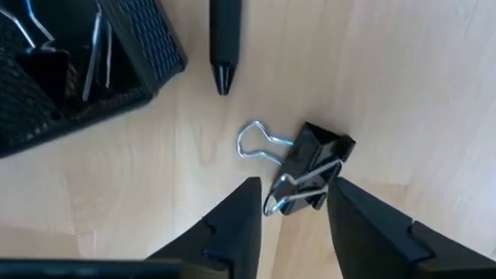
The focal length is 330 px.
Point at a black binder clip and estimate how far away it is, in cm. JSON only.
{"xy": [319, 149], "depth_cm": 11.5}
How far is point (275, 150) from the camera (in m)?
0.13
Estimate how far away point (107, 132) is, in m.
0.13
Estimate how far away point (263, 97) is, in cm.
11.8
